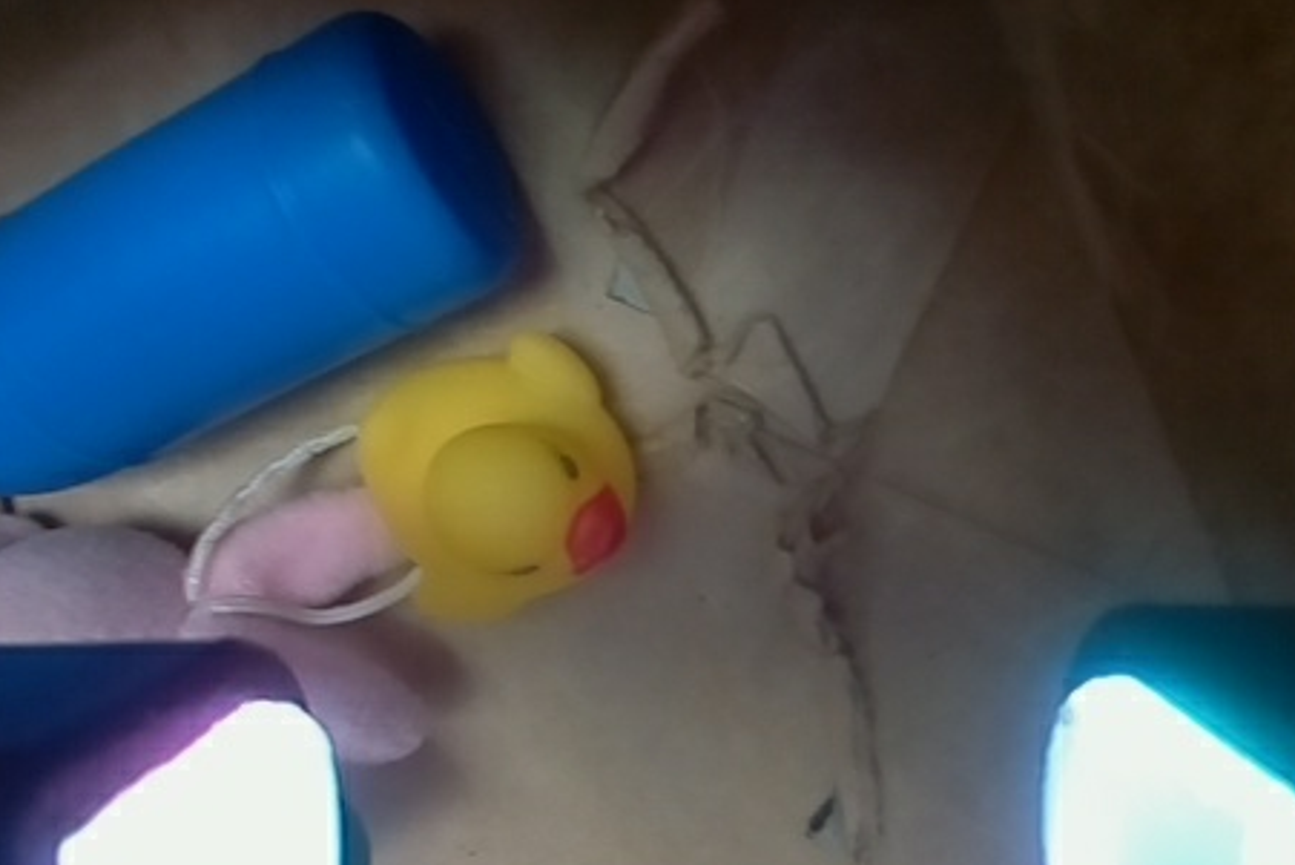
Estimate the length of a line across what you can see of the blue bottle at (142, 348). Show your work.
Physical size: about 3.2 cm
Edges: (58, 187), (190, 439)
Size in pixels = sqrt((190 - 58)^2 + (439 - 187)^2) = 284 px
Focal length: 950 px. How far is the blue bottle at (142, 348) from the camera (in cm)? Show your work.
Depth = focal length * physical size / size in pixels = 950 * 3.2 / 284 = 10.7 cm
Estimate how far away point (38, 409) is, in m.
0.104
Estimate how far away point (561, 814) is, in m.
0.135
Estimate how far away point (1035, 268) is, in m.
0.118
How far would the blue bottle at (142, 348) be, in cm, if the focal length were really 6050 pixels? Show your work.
Depth = focal length * physical size / size in pixels = 6050 * 3.2 / 284 = 68.2 cm
